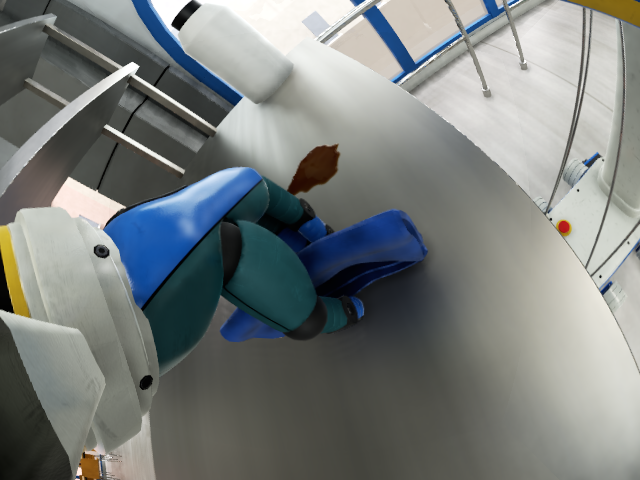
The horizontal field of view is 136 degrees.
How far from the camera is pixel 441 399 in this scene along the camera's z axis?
129 mm

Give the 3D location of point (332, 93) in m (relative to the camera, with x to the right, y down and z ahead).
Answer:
(0.018, -0.214, 0.354)

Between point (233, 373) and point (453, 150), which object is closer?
point (453, 150)

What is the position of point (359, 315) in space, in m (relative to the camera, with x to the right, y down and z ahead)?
(0.023, 0.044, 0.152)

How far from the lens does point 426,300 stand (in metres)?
0.162

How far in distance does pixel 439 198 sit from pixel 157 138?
4.581 feet

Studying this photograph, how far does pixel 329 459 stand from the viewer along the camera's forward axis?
15.2cm

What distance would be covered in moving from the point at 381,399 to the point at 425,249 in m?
0.102

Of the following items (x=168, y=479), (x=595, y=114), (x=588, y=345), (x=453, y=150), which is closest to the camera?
(x=588, y=345)

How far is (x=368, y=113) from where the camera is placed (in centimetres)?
27.9

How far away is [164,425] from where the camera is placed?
0.319 metres

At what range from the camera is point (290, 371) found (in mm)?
210

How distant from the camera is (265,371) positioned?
0.228 meters

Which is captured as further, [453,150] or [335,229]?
[335,229]

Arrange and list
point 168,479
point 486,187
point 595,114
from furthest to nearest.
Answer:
point 595,114 > point 168,479 > point 486,187

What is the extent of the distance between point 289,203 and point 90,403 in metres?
0.141

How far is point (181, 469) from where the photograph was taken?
0.823 ft

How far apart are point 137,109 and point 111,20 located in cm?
59.6

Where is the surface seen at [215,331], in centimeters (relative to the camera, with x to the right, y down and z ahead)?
(-13.2, 11.5, 30.9)

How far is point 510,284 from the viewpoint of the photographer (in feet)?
0.425

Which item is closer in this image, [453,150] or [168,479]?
[453,150]

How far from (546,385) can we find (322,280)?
0.141 metres

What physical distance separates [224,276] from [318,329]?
0.153 feet
